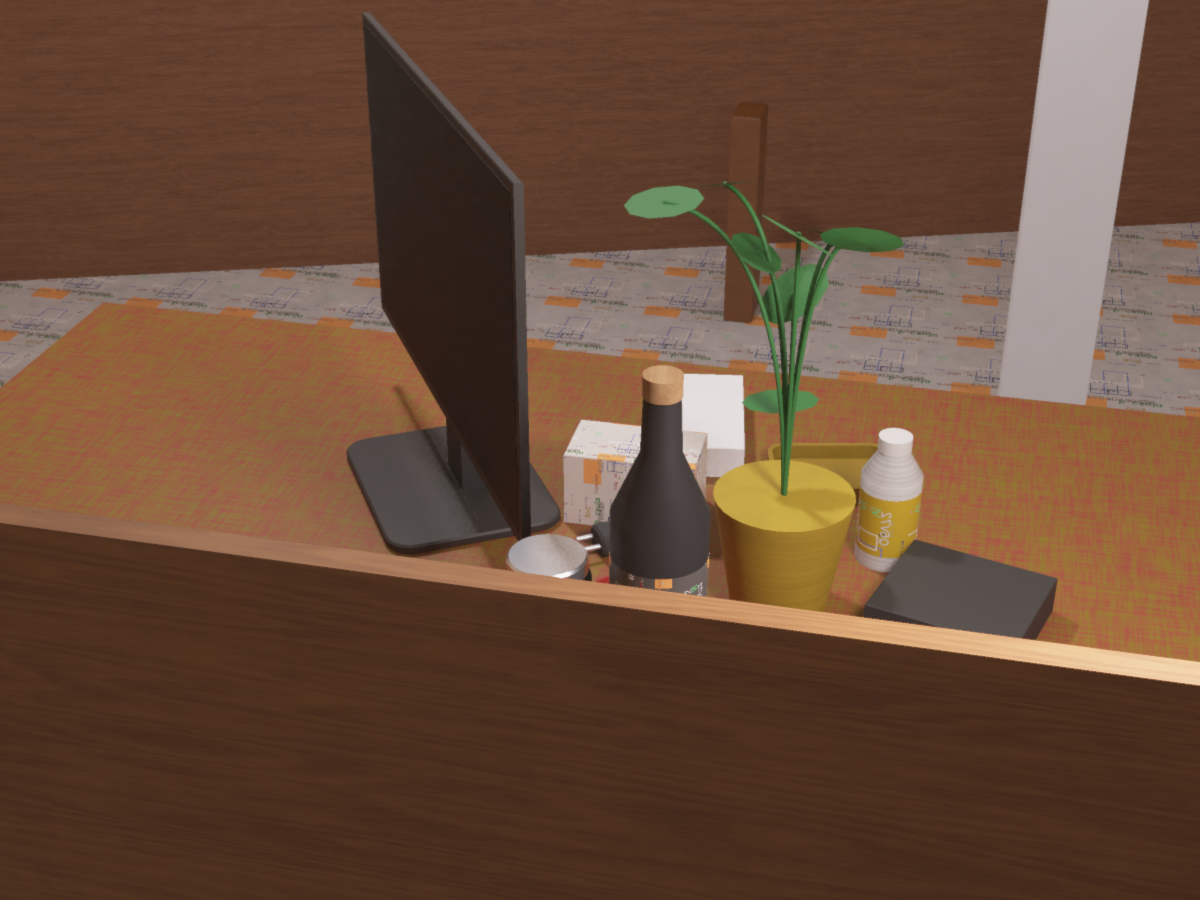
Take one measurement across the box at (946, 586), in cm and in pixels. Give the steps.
Actual size ≈ 14.2 cm
Opposite edges: (885, 578), (1053, 600)
Size in the image = √((1053 − 885)² + (600 − 578)²) = 169 px
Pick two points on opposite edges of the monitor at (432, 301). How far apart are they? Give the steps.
Actual size ≈ 45.4 cm
Opposite edges: (405, 52), (460, 545)
Size in the image = √((460 − 405)² + (545 − 52)²) = 496 px
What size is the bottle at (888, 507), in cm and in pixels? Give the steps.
Actual size ≈ 13.4 cm
Opposite edges: (882, 571), (897, 428)
Size in the image = √((897 − 882)² + (571 − 428)²) = 144 px
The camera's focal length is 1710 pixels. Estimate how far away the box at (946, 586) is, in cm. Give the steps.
Distance from the camera = focal length × actual size ÷ size in the image = 1710 × 14.2 ÷ 169 = 143.7 cm
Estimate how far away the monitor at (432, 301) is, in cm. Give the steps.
Distance from the camera = focal length × actual size ÷ size in the image = 1710 × 45.4 ÷ 496 = 156.5 cm
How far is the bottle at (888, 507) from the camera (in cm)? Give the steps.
Distance from the camera = focal length × actual size ÷ size in the image = 1710 × 13.4 ÷ 144 = 159.1 cm
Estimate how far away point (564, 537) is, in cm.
134.7
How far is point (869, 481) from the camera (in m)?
1.521
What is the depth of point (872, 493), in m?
1.522
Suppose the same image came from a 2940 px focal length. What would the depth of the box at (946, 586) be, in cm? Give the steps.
Distance from the camera = focal length × actual size ÷ size in the image = 2940 × 14.2 ÷ 169 = 247.0 cm
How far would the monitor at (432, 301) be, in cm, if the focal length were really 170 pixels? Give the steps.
Distance from the camera = focal length × actual size ÷ size in the image = 170 × 45.4 ÷ 496 = 15.6 cm
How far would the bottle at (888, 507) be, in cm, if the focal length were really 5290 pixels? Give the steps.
Distance from the camera = focal length × actual size ÷ size in the image = 5290 × 13.4 ÷ 144 = 492.3 cm
